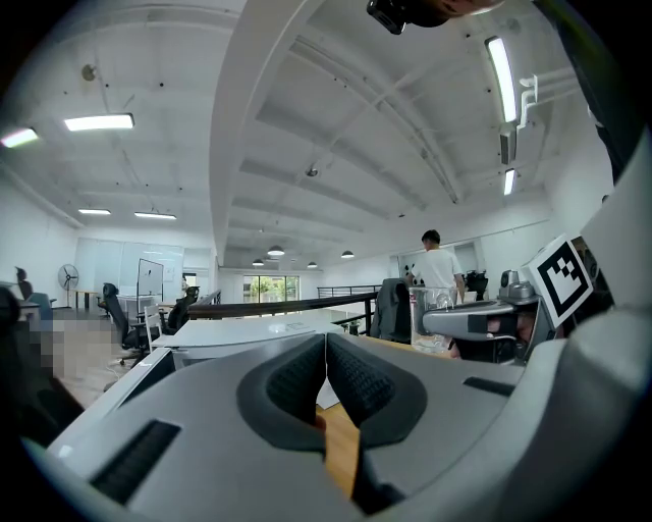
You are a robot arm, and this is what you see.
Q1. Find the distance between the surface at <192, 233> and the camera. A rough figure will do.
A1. 497 centimetres

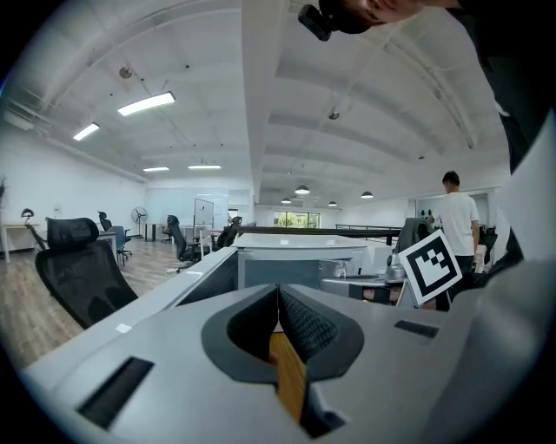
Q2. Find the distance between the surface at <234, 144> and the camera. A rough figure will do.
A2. 471 centimetres

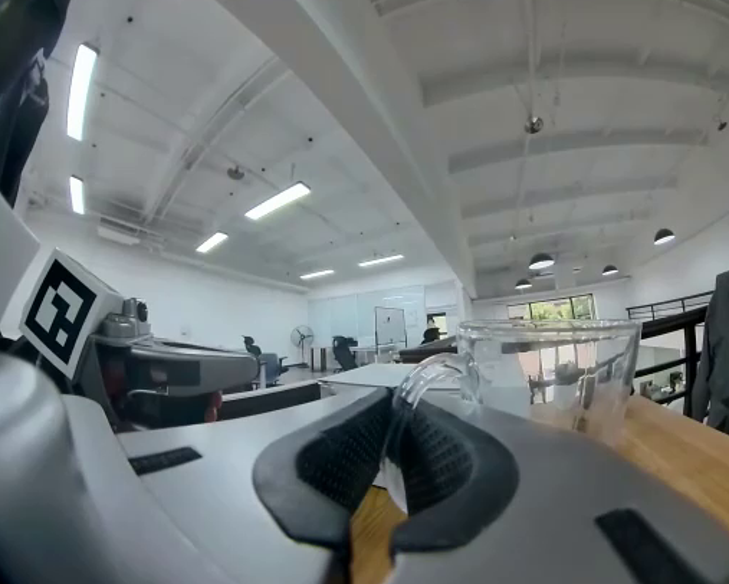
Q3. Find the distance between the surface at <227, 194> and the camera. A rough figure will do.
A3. 431 centimetres

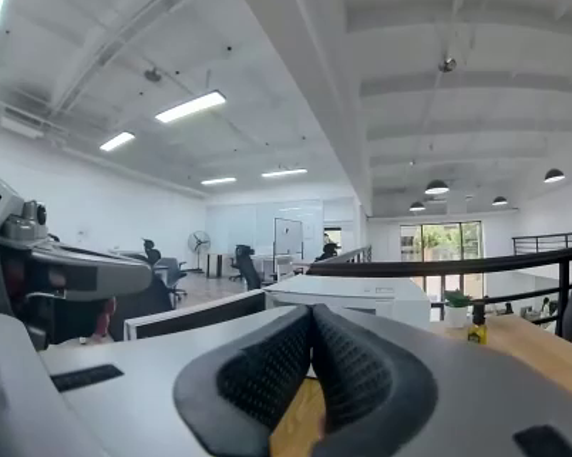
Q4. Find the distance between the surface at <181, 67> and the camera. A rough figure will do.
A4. 310 centimetres

